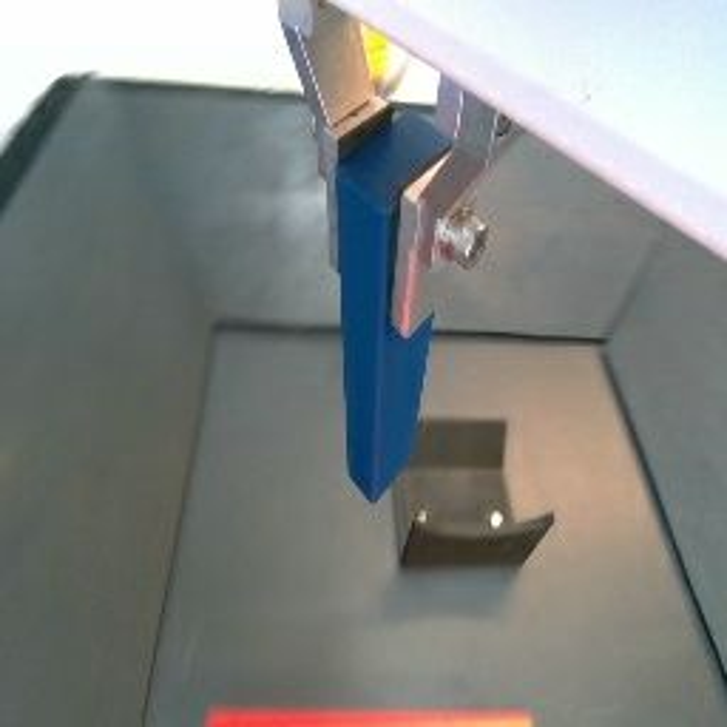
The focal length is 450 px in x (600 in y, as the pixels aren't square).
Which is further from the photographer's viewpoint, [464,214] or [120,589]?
[120,589]

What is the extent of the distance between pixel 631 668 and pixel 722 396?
0.766 feet

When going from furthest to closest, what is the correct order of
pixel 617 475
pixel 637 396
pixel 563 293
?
pixel 563 293
pixel 637 396
pixel 617 475

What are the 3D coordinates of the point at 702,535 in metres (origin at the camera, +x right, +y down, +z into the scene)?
(0.344, 0.126, 0.436)

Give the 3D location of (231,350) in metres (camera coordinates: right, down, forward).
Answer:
(-0.146, -0.014, 0.524)

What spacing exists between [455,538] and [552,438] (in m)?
0.195

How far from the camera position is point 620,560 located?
0.438 meters

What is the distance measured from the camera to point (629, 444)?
509 mm

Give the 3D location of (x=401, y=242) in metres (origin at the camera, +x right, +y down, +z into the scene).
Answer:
(0.013, -0.026, 0.125)

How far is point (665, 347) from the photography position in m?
0.513

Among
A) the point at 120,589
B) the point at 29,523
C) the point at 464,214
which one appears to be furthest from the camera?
the point at 120,589

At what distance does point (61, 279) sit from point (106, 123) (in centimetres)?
17.2

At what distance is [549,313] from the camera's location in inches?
22.67

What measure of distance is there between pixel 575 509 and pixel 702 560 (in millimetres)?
117

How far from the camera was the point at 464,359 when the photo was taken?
0.552 metres

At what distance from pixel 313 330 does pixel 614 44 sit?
1.615 ft

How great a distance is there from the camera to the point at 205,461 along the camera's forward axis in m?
0.451

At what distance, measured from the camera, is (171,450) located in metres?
0.428

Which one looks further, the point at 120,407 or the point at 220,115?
the point at 220,115

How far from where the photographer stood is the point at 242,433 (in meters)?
0.472

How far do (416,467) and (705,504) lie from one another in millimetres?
290

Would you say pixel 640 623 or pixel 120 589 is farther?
pixel 640 623

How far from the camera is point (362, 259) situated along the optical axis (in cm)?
13.8
